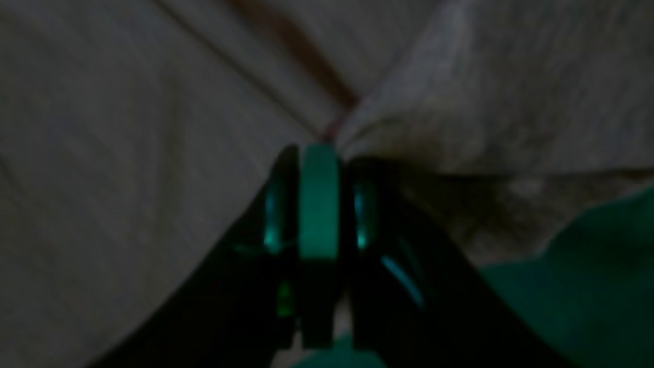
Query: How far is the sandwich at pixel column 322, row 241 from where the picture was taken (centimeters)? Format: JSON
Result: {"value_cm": null}
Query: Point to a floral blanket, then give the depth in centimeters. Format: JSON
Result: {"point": null, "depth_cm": null}
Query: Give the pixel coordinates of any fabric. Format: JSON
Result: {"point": [44, 123]}
